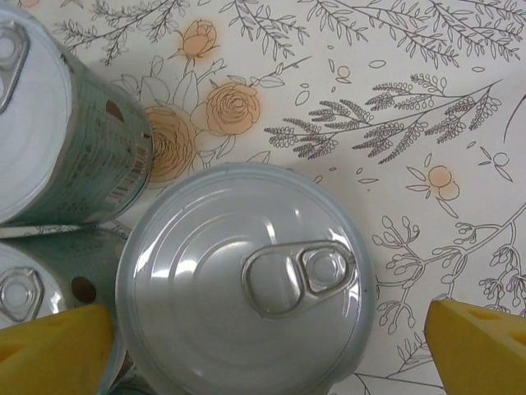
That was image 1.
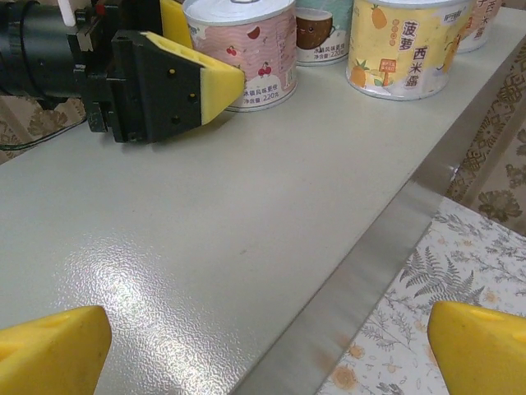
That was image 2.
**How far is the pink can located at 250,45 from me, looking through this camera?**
0.196 m or so.

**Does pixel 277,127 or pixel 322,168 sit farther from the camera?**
Pixel 277,127 is further away.

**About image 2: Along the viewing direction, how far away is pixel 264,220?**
Close to 0.164 m.

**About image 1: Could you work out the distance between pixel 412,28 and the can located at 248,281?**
Just about 0.145 m.

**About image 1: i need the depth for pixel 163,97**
It's about 0.159 m away.

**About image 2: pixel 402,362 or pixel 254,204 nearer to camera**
Pixel 254,204 is closer to the camera.

